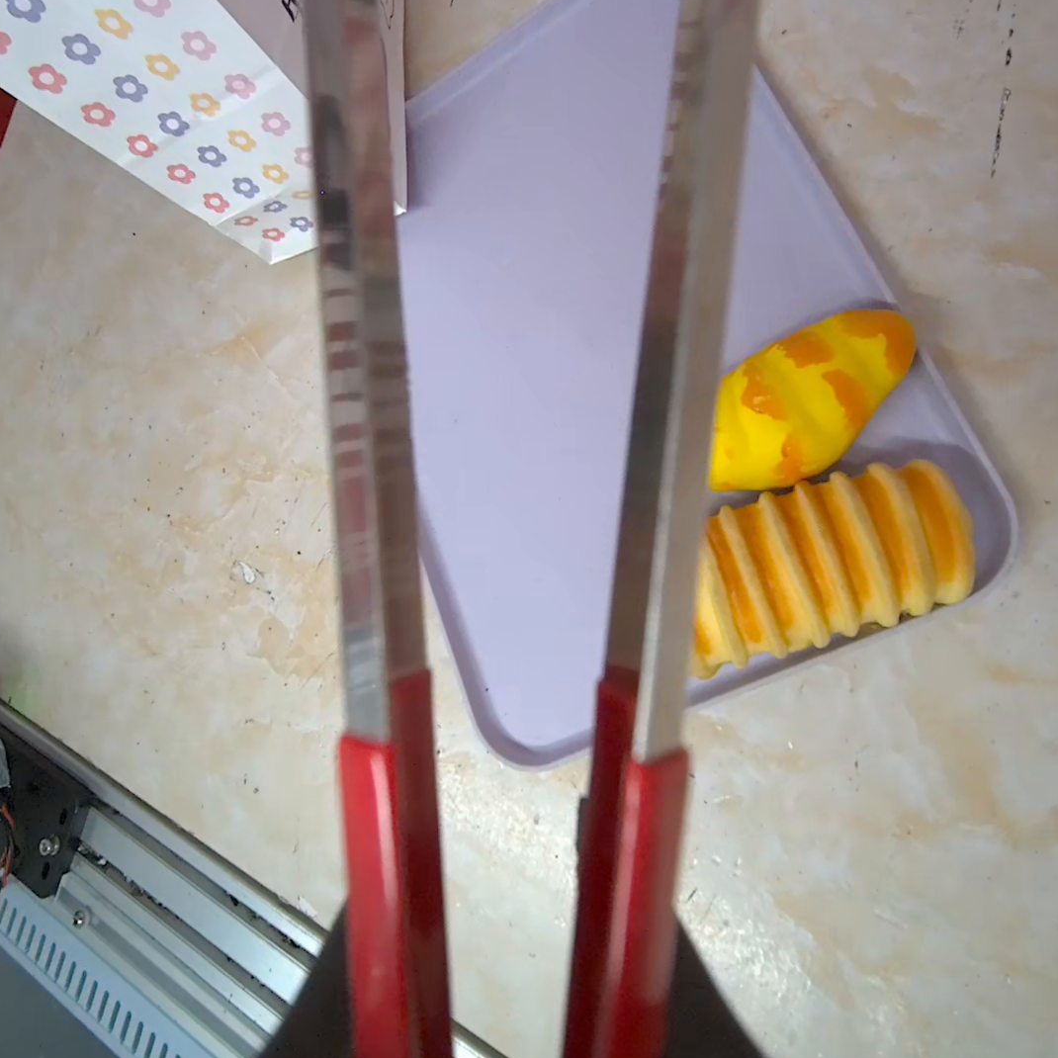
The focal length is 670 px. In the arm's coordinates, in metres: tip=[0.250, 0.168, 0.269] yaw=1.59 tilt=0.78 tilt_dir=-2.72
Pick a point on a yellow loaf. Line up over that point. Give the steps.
Yellow loaf: at (823, 561)
Where the gripper would land: (685, 710)
Error right in the image ≈ 0.064 m
Error up in the image ≈ 0.061 m
Image right, in the arm's axes = (cos(yaw), sin(yaw)) = (cos(1.59), sin(1.59)) = (-0.019, 1.000)
Image up, in the arm's axes = (-sin(yaw), cos(yaw)) = (-1.000, -0.019)
Move = error right · image right + error up · image up = 0.064 · (-0.019, 1.000) + 0.061 · (-1.000, -0.019) = (-0.062, 0.063) m
Target = tip + move = (0.250, 0.168) + (-0.062, 0.063) = (0.188, 0.231) m
Length of the move = √((-0.062)² + 0.063²) = 0.088 m
Lined up before moving (within 0.02 m)? 0.088 ≥ 0.02, so no
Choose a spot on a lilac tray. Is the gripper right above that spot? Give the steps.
Lilac tray: at (539, 129)
Where the gripper would land: (685, 710)
Error right in the image ≈ -0.064 m
Error up in the image ≈ 0.314 m
Image right, in the arm's axes = (cos(yaw), sin(yaw)) = (cos(1.59), sin(1.59)) = (-0.019, 1.000)
Image up, in the arm's axes = (-sin(yaw), cos(yaw)) = (-1.000, -0.019)
Move = error right · image right + error up · image up = -0.064 · (-0.019, 1.000) + 0.314 · (-1.000, -0.019) = (-0.313, -0.070) m
Target = tip + move = (0.250, 0.168) + (-0.313, -0.070) = (-0.063, 0.098) m
Length of the move = √((-0.313)² + (-0.070)²) = 0.321 m
Lined up (within 0.02 m)? 0.321 ≥ 0.02, so no
